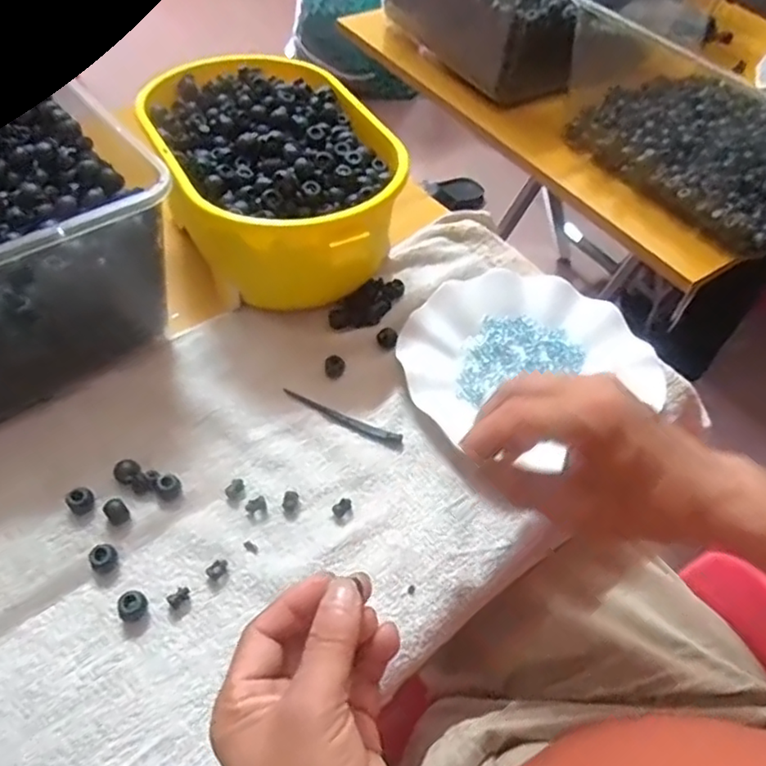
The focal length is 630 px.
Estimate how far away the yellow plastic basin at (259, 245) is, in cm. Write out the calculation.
Edge pixels: (153, 148), (406, 149)
Real size parallel to the image plane ≈ 20.5 cm
Size in the image = √((406 - 153)² + (149 - 148)²) = 253 px
Depth = focal length × real size / size in the image = 630 × 20.5 / 253 = 51.0 cm
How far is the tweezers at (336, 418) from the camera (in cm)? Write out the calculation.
Edge pixels: (286, 394), (403, 440)
Real size parallel to the image plane ≈ 8.7 cm
Size in the image = √((403 - 286)² + (440 - 394)²) = 126 px
Depth = focal length × real size / size in the image = 630 × 8.7 / 126 = 43.5 cm
